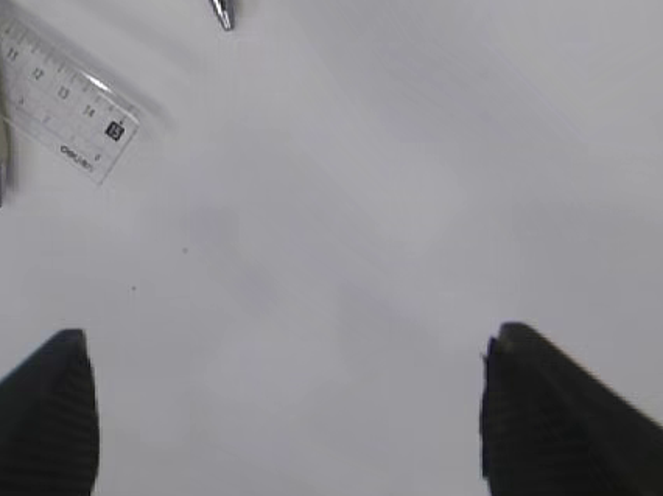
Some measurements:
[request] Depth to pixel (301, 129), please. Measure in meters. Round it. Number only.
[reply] 0.25
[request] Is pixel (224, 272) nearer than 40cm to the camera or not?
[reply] yes
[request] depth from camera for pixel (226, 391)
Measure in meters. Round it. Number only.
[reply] 0.28
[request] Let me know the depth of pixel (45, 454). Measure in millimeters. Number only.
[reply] 97
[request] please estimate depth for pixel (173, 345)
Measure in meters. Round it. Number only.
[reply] 0.28
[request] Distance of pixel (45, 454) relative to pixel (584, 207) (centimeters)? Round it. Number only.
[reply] 21
